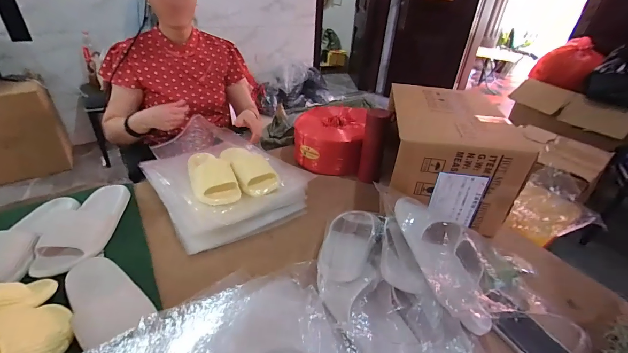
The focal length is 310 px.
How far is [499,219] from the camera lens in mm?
706

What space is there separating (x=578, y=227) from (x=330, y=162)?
659 mm

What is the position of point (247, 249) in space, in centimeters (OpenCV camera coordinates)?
(-14.9, 16.5, 70.3)

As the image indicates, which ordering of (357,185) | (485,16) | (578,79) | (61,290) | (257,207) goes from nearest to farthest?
(61,290) → (257,207) → (357,185) → (578,79) → (485,16)

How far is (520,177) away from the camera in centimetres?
63.3

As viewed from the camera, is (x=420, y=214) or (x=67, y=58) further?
(x=67, y=58)

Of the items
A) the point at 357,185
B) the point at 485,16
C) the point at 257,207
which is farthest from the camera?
the point at 485,16

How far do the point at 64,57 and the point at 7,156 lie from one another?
636 mm

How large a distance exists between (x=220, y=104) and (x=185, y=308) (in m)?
0.757

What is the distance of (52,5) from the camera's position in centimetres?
170.4

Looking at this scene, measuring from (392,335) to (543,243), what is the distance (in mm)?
486

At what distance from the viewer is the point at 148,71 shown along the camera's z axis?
994mm

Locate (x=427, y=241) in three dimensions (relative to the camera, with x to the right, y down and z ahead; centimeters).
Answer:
(19.5, 11.2, 52.9)

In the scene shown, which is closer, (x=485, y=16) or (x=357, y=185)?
(x=357, y=185)

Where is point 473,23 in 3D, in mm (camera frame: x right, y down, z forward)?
(1141, -1092, 2222)

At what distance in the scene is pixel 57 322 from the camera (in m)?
0.493

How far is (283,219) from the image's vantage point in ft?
2.484

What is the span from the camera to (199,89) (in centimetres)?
105.4

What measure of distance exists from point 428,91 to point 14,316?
0.997 m

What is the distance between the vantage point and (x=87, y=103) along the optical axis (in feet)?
6.425

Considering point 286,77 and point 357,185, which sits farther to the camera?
point 286,77

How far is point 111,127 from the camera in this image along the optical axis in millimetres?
987

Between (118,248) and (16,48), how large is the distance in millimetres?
1828
